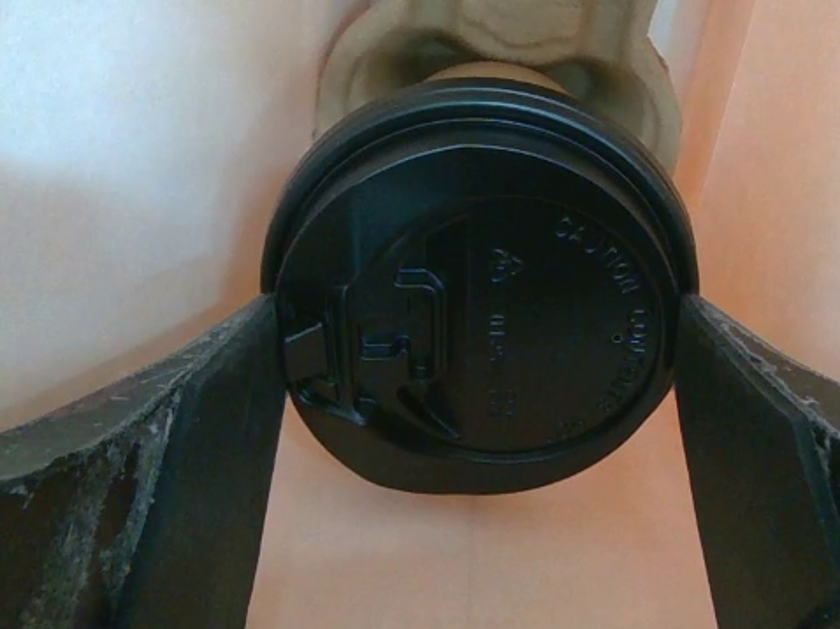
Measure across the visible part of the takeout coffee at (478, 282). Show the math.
Physical size ≈ 8.1 cm
Opposite edges: (478, 79), (478, 494)
Size in the image = 494 - 79 = 415 px
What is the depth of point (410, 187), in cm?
12.3
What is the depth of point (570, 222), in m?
0.127
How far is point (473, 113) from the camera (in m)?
0.129
